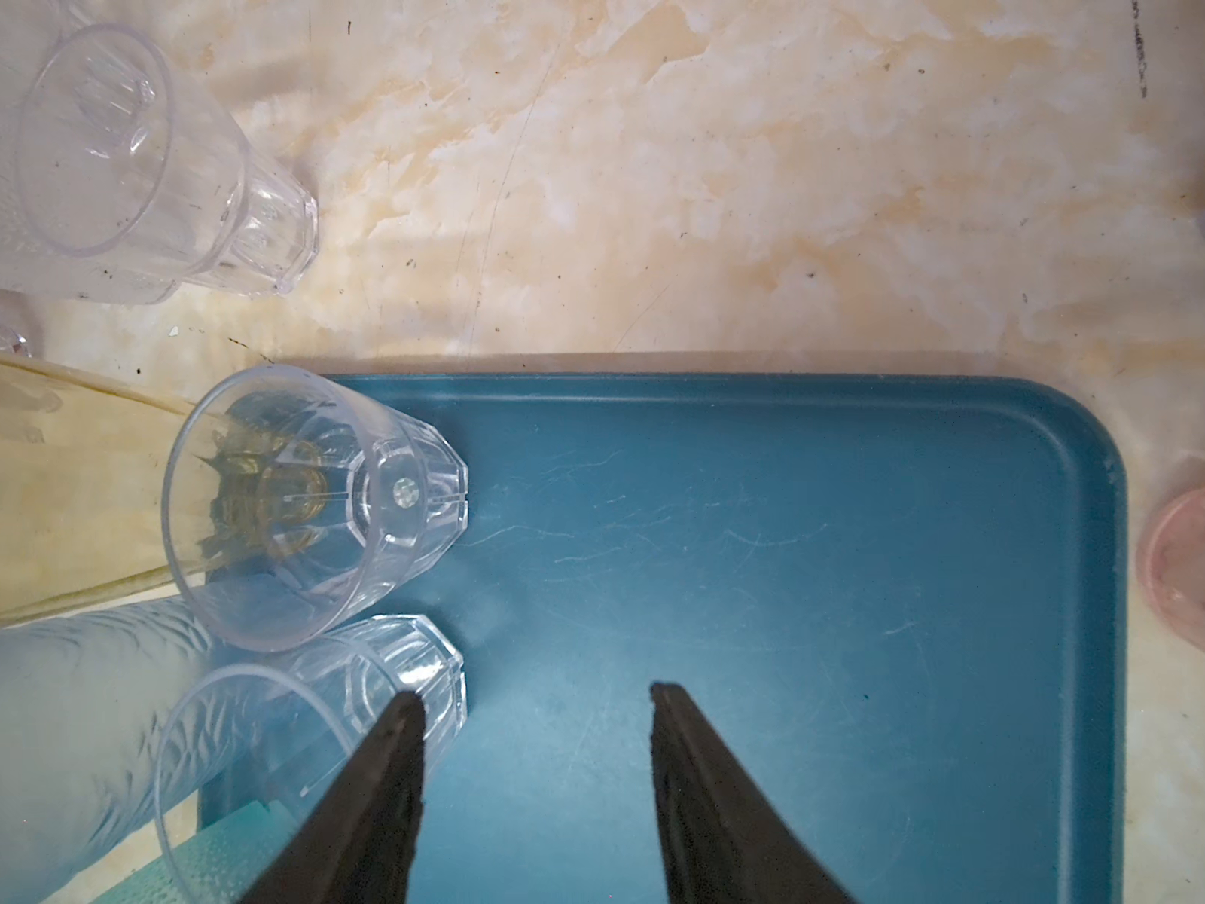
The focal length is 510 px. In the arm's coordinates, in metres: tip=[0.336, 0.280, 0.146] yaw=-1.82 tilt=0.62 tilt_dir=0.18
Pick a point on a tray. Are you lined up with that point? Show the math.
Tray: at (841, 551)
Spot straight below the gripper: (622, 600)
Offset right in the picture ~ 0.085 m
Offset up in the picture ~ 0.023 m
Picture right, in the arm's axes = (cos(yaw), sin(yaw)) = (cos(-1.82), sin(-1.82)) = (-0.247, -0.969)
Picture up, in the arm's axes = (-sin(yaw), cos(yaw)) = (0.969, -0.247)
Move = offset right * picture right + offset up * picture up = 0.085 * (-0.247, -0.969) + 0.023 * (0.969, -0.247) = (0.001, -0.088) m
Target = tip + move = (0.336, 0.280) + (0.001, -0.088) = (0.337, 0.192) m
Distance to move = sqrt(0.001**2 + (-0.088)**2) = 0.088 m
Lined up (within 0.02 m)? 0.088 >= 0.02, so no
